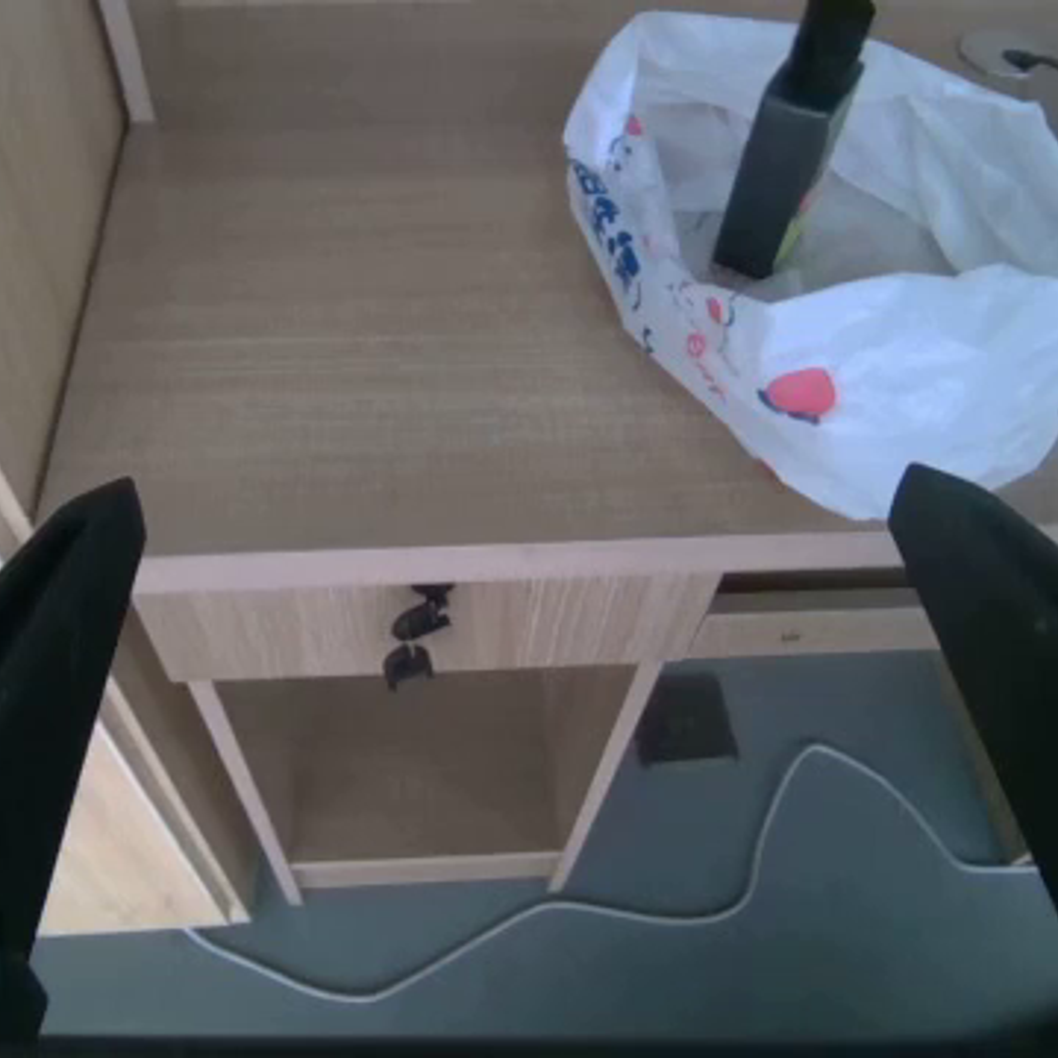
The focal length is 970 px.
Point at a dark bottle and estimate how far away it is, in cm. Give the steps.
Location: (812, 86)
Opposite edges: (757, 120), (829, 146)
Span in pixels = √((829 - 757)² + (146 - 120)²) = 77 px
Physical span ≈ 3.7 cm
Depth = focal length · physical span / span in pixels = 970 · 3.7 / 77 = 46.6 cm
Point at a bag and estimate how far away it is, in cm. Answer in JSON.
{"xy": [930, 327], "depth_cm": 37.1}
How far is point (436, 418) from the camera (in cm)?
47.5
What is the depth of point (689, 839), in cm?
106.8
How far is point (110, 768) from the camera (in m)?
0.610
